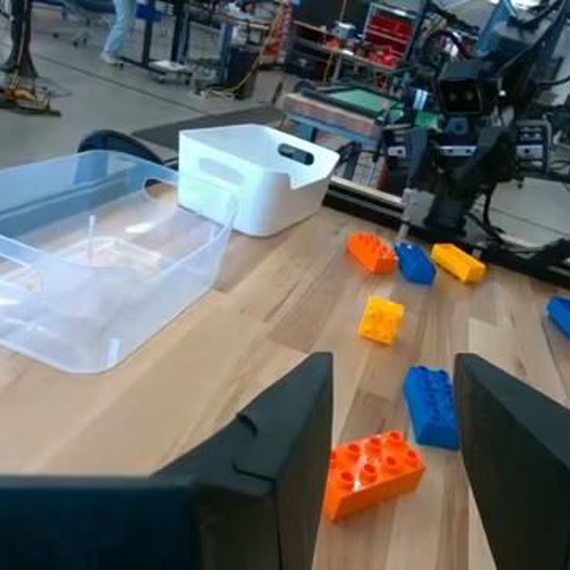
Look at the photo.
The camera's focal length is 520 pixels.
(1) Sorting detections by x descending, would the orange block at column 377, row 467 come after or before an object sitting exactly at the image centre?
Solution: before
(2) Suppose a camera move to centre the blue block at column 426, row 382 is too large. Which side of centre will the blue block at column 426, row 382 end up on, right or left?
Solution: left
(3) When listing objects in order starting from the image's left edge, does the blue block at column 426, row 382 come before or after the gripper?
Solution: after
